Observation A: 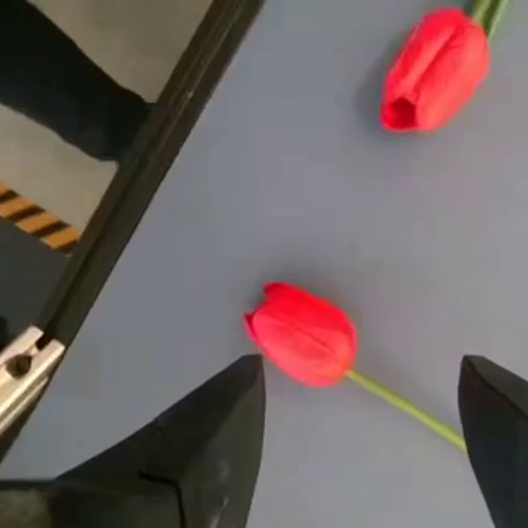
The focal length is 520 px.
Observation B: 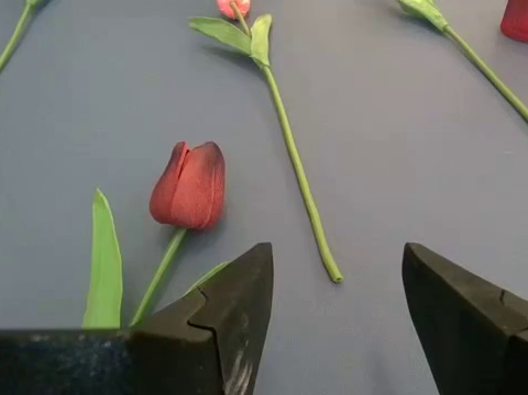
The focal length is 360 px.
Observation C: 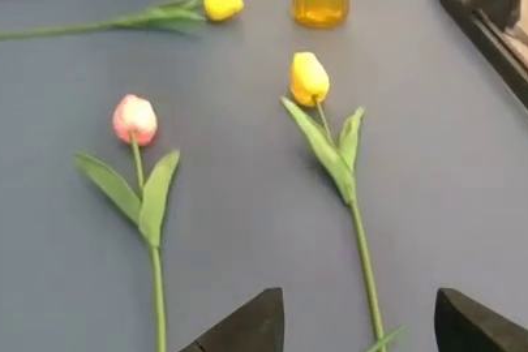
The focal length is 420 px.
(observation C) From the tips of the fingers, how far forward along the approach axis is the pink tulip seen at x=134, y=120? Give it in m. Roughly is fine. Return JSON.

{"result_m": 0.25}

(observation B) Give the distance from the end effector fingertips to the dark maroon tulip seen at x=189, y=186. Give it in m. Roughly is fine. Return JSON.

{"result_m": 0.09}

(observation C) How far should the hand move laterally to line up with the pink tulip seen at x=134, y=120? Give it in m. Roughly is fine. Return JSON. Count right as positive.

{"right_m": -0.16}

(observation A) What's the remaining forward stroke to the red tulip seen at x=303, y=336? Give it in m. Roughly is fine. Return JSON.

{"result_m": 0.09}

